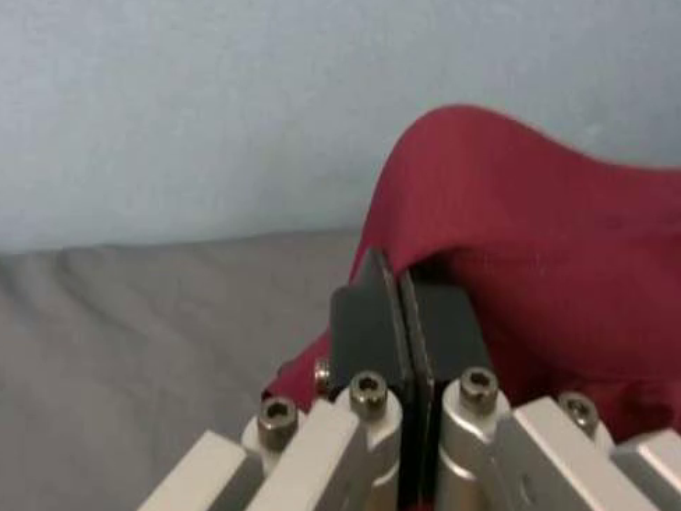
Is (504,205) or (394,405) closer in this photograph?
(394,405)

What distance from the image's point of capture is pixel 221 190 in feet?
1.359

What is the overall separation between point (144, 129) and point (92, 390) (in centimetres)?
15.8

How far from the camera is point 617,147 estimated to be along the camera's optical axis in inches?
17.83

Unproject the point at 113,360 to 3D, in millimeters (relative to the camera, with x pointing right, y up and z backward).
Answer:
(-170, -59, -337)

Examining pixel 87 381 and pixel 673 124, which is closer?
pixel 87 381

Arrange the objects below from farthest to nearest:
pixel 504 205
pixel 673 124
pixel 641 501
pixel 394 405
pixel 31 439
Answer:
pixel 673 124
pixel 31 439
pixel 504 205
pixel 394 405
pixel 641 501

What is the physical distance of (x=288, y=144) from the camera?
398 mm

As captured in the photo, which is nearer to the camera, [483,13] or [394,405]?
[394,405]

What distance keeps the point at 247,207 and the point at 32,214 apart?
7.32 inches

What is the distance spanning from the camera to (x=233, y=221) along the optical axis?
1.426 ft

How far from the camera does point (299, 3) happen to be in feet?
1.093

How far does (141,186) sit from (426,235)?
337mm

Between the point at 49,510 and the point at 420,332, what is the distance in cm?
26.9

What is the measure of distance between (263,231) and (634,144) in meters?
0.378

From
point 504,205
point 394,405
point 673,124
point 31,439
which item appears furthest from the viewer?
point 673,124

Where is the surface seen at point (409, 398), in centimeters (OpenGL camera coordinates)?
(1.5, -2.4, -9.8)

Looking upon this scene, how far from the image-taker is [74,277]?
1.298 ft

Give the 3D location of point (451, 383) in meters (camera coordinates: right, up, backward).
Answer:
(0.024, -0.021, -0.097)

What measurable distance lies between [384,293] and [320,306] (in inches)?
10.39

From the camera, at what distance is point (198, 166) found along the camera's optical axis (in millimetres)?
397

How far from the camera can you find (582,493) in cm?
6.4

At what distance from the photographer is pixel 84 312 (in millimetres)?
369
